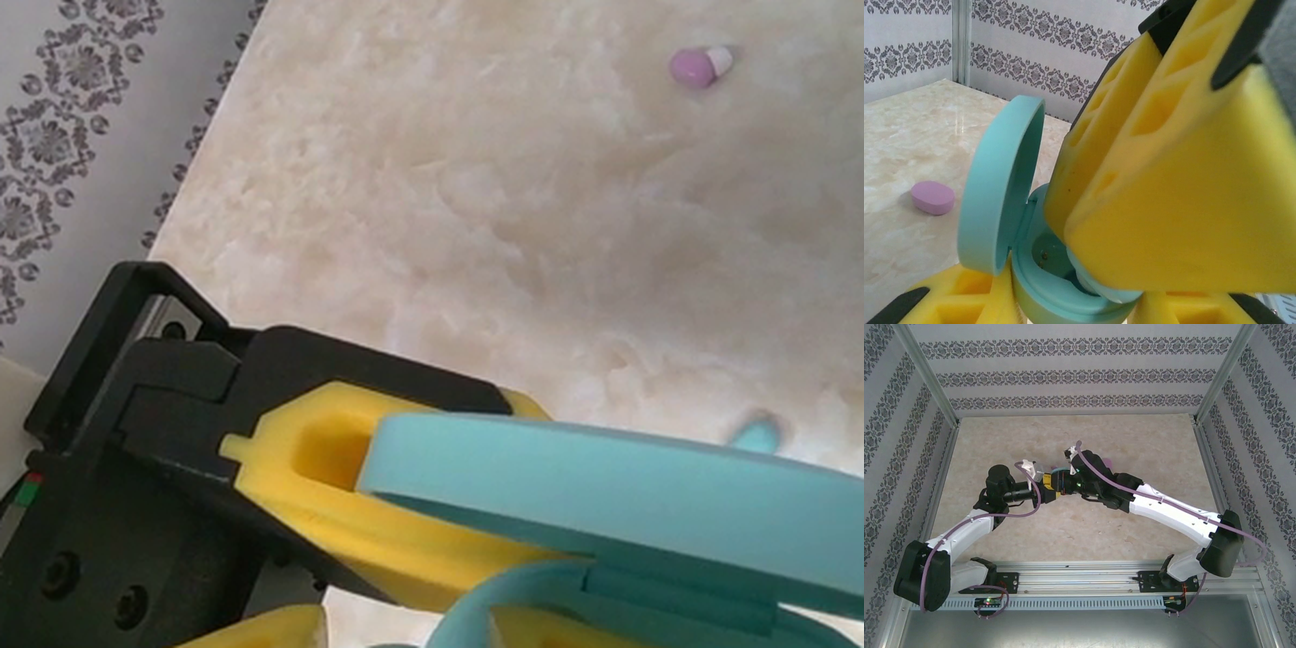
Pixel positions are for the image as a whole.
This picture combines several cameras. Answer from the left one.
the open lid near (685, 512) / the point at (169, 48) distance:
0.663 m
estimated 3D distance, the point at (825, 44) to the point at (320, 150):
0.290 m
dist the point at (174, 101) to the point at (731, 629):
0.651 m
